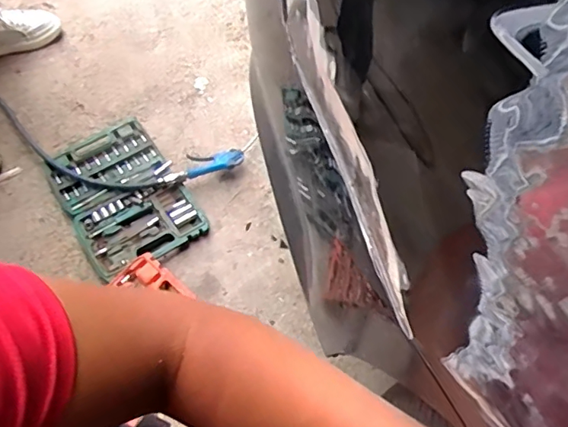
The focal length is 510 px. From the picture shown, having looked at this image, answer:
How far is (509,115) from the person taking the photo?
244mm

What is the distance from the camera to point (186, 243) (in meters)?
1.087

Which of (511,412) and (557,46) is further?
(511,412)

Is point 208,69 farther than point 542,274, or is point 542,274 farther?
point 208,69

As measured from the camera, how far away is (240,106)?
4.294ft

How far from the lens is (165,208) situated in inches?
44.20

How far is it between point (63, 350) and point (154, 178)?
0.875m

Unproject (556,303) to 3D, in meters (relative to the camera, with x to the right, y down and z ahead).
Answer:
(0.123, 0.041, 0.231)

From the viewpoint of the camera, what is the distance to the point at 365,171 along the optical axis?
37.9cm

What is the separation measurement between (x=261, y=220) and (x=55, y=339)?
2.759 feet

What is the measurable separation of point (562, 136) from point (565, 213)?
0.034 meters

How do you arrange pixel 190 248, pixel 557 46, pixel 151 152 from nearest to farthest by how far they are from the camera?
pixel 557 46 → pixel 190 248 → pixel 151 152

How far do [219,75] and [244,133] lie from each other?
0.224 metres

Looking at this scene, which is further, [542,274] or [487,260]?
[487,260]

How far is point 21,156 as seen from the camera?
48.16 inches

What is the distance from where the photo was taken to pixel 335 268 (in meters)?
0.609

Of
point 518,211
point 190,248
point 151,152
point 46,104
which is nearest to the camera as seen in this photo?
point 518,211

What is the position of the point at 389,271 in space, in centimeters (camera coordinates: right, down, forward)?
(7.6, 4.1, 36.8)

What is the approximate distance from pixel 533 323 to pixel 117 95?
4.235 ft

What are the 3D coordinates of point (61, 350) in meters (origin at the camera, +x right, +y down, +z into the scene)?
(-0.133, 0.082, 0.306)

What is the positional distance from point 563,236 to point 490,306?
0.192ft

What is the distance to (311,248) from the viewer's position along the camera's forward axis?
25.05 inches

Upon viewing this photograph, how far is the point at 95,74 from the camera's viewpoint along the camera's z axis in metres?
1.392
